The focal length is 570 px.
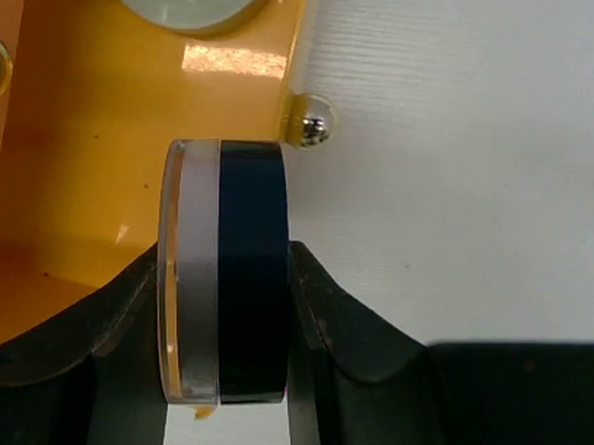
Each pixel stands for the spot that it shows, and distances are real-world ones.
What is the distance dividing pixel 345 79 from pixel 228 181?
237 mm

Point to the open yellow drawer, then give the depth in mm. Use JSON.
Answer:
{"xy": [83, 148], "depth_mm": 261}

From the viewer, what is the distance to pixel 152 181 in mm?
264

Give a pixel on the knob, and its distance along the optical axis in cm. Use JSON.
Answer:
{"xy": [313, 121], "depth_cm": 21.4}

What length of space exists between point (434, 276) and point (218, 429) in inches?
7.13

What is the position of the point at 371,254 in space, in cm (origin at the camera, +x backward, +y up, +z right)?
(-36.9, -2.0, 4.7)

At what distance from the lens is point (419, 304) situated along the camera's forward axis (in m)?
0.374

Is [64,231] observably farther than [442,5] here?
No

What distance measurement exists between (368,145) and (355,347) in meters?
0.285

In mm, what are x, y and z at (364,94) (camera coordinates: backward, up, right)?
(-348, 79, 41)

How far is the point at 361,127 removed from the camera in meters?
0.353

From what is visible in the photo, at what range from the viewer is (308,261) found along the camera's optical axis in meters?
0.126

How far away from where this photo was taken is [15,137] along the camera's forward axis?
0.252 meters

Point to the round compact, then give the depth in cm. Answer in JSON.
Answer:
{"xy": [229, 250], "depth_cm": 12.0}

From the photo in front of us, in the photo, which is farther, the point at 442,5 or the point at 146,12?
the point at 442,5

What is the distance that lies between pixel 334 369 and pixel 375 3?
0.306 m

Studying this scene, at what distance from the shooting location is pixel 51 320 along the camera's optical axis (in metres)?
0.089

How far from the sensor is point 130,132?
25.9 cm

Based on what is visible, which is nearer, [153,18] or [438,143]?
[153,18]

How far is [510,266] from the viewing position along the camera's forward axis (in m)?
0.366
